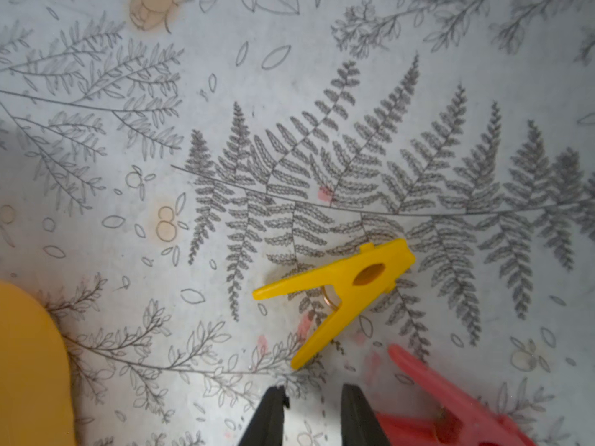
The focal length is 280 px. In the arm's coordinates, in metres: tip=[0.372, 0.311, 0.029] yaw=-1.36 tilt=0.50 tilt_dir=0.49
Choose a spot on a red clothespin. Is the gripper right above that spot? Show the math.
Red clothespin: at (462, 424)
Spot straight below the gripper: (318, 383)
Error right in the picture ≈ 0.047 m
Error up in the picture ≈ -0.003 m
Picture right, in the arm's axes = (cos(yaw), sin(yaw)) = (cos(-1.36), sin(-1.36)) = (0.209, -0.978)
Picture up, in the arm's axes = (-sin(yaw), cos(yaw)) = (0.978, 0.209)
Move = error right × picture right + error up × picture up = 0.047 × (0.209, -0.978) + (-0.003) × (0.978, 0.209) = (0.007, -0.047) m
Goal = tip + move = (0.372, 0.311) + (0.007, -0.047) = (0.379, 0.264) m
Length of the move = √(0.007² + (-0.047)²) = 0.048 m
Lined up (within 0.02 m)? 0.048 ≥ 0.02, so no
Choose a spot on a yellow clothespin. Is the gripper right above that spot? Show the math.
Yellow clothespin: at (344, 290)
Spot straight below the gripper: (318, 383)
Error right in the picture ≈ 0.011 m
Error up in the picture ≈ 0.036 m
Picture right, in the arm's axes = (cos(yaw), sin(yaw)) = (cos(-1.36), sin(-1.36)) = (0.209, -0.978)
Picture up, in the arm's axes = (-sin(yaw), cos(yaw)) = (0.978, 0.209)
Move = error right × picture right + error up × picture up = 0.011 × (0.209, -0.978) + 0.036 × (0.978, 0.209) = (0.038, -0.003) m
Goal = tip + move = (0.372, 0.311) + (0.038, -0.003) = (0.410, 0.308) m
Length of the move = √(0.038² + (-0.003)²) = 0.038 m
Lined up (within 0.02 m)? 0.038 ≥ 0.02, so no
